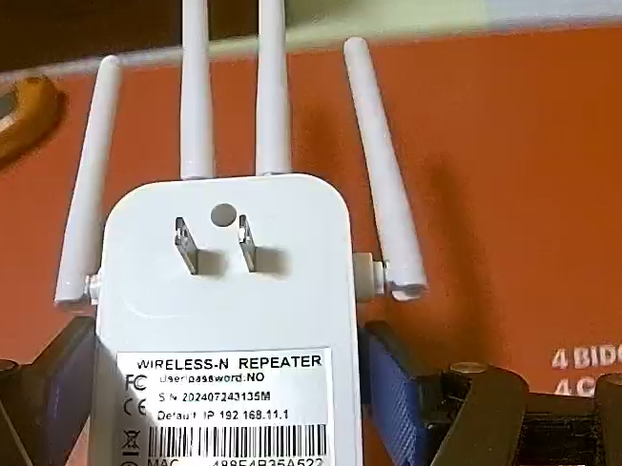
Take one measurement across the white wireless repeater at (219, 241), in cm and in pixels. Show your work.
Actual size ≈ 7.1 cm
Edges: (63, 241), (416, 241)
Size in pixels = 416 - 63 = 353 px
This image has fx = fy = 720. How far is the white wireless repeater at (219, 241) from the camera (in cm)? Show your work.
Depth = focal length * actual size / size in pixels = 720 * 7.1 / 353 = 14.5 cm
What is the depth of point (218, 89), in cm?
31.7
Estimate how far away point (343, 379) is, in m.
0.123
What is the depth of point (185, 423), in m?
0.122
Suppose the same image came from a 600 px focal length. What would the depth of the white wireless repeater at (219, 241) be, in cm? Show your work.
Depth = focal length * actual size / size in pixels = 600 * 7.1 / 353 = 12.1 cm
